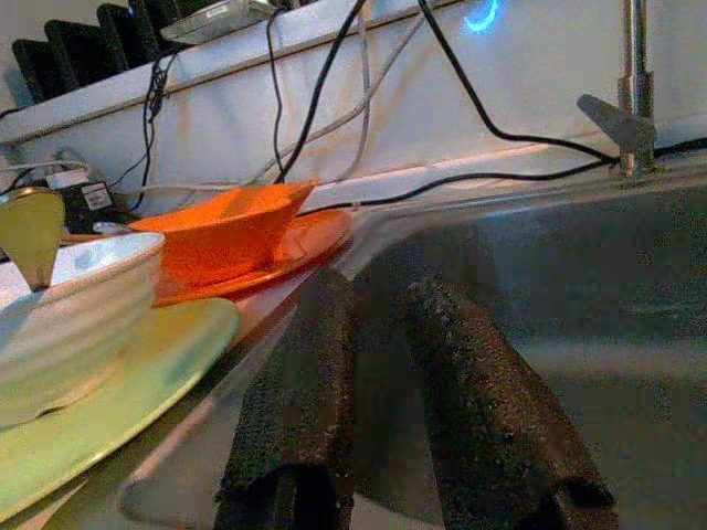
depth offset point (35, 64) relative to point (609, 226) (inches): 12.3
direct distance point (35, 64)–point (55, 84) (inches): 1.4
point (440, 457) distance from lens (inches): 2.8
point (55, 84) depth (from camera) (inches): 28.6
camera proximity point (444, 496) vs point (472, 278): point (444, 496)
point (38, 130) range from camera (inches): 27.4
